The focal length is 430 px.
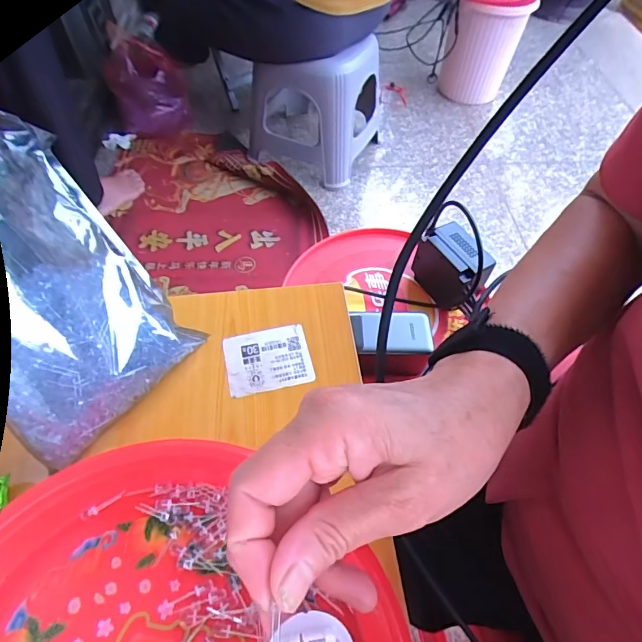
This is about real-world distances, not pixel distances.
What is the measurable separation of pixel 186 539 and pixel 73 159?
931mm

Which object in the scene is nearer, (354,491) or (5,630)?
(354,491)

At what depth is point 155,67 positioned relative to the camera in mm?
1120

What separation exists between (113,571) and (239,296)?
0.636 feet

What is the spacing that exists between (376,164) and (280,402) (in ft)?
3.68

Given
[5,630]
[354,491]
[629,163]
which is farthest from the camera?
[629,163]

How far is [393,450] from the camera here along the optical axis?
15.9cm

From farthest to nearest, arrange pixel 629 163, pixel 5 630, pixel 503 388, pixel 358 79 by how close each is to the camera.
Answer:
pixel 358 79 > pixel 629 163 > pixel 5 630 > pixel 503 388

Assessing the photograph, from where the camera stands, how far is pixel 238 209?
1.12m

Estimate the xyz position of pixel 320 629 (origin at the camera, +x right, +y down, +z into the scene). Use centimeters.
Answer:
(0.0, 11.6, 16.3)

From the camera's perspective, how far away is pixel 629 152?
9.84 inches

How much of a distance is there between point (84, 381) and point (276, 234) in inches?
33.98

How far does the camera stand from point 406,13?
1.87 m

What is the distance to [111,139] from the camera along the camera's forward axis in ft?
4.03

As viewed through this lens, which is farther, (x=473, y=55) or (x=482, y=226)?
(x=473, y=55)

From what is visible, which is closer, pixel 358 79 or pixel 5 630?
pixel 5 630

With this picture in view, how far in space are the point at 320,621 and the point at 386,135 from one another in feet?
4.53

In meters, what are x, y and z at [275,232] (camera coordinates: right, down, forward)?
(-0.114, -0.221, 1.078)

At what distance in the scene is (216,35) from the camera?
1.01 metres

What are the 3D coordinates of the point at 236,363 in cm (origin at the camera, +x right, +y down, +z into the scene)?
(-6.0, 3.0, 30.7)

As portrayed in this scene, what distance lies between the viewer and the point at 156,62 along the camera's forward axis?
112.1cm

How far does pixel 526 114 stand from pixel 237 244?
1.08 metres

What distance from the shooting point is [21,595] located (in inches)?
8.90
